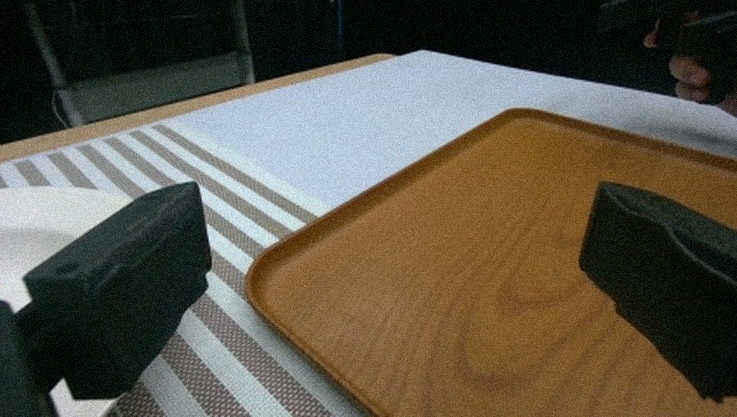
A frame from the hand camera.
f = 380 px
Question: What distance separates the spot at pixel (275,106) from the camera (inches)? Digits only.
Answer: 17.8

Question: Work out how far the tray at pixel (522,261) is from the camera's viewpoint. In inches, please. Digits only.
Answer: 9.1

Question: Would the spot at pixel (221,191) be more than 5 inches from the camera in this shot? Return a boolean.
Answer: True

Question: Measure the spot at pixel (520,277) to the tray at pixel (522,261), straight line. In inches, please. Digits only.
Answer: 0.6

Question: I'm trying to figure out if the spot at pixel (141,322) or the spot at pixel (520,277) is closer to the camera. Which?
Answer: spot at pixel (141,322)

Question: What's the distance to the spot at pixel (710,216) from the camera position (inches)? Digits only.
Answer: 10.9

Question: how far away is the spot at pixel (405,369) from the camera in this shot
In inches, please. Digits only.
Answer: 6.6

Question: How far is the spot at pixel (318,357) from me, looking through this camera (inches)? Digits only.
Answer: 6.7

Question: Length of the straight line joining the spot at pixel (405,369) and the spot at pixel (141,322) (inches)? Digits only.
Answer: 5.1

